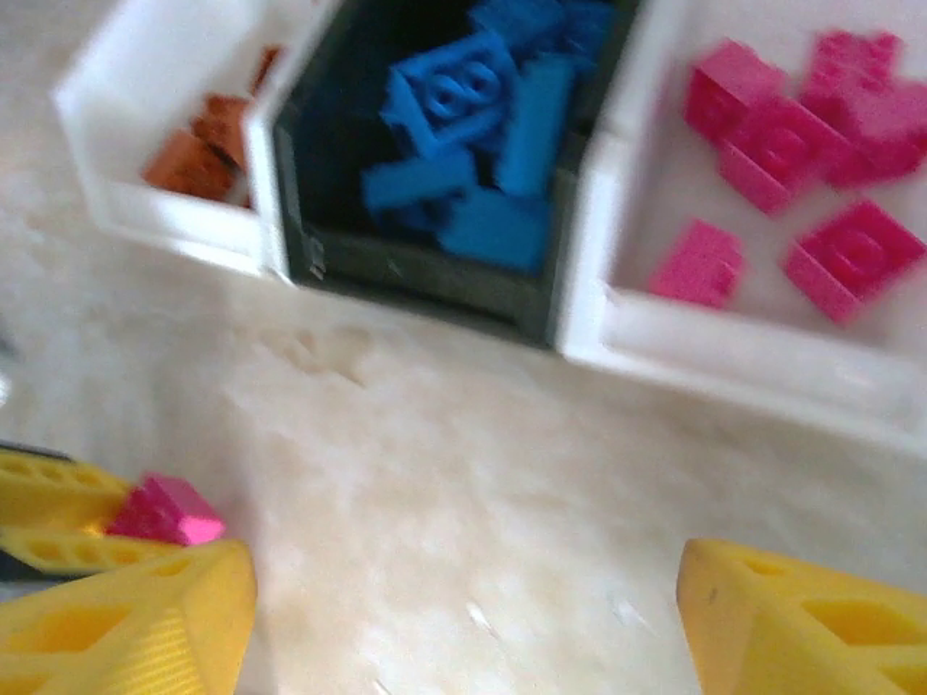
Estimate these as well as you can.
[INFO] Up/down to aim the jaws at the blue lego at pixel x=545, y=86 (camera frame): up
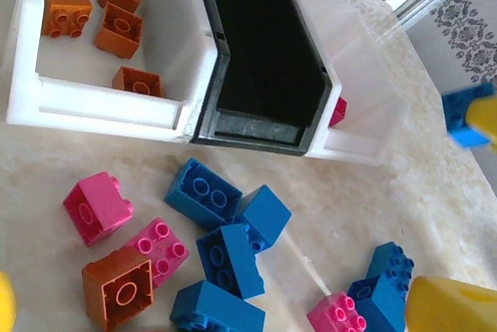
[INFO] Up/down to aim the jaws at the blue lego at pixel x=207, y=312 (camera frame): down
